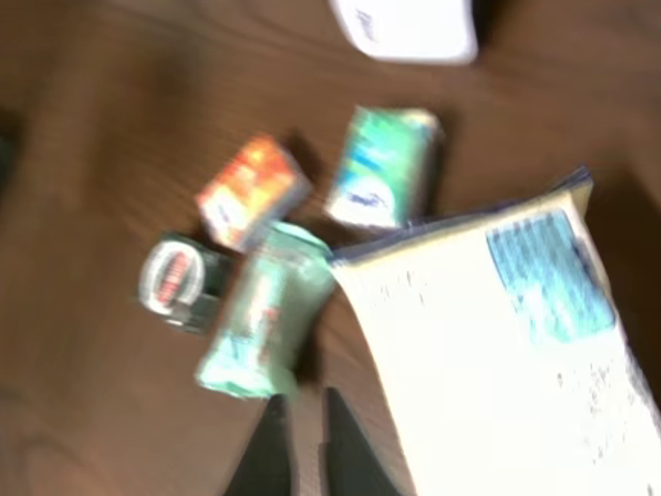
Q1. In this picture, how far from the camera is the point at column 236, row 2?
A1. About 464 millimetres.

Q2. How much distance separates the camera from the point at column 176, row 392?
A2. That's 368 millimetres.

Q3. The point at column 150, row 170 or the point at column 525, row 48: which one is nearer the camera?
A3. The point at column 525, row 48 sits closer.

Q4. In this picture, how far from the camera is the point at column 447, row 14?
A4. Approximately 293 millimetres.

Q5. how far away is the point at column 438, row 141 from the camera in this shot
A5. About 322 millimetres from the camera.

Q6. Need depth of the point at column 251, row 296 from the camera.
A6. The camera is 308 millimetres from the point at column 251, row 296.

Q7. I'd like to know the distance between the point at column 525, row 48 and the point at column 236, row 2.
A7. Around 279 millimetres.

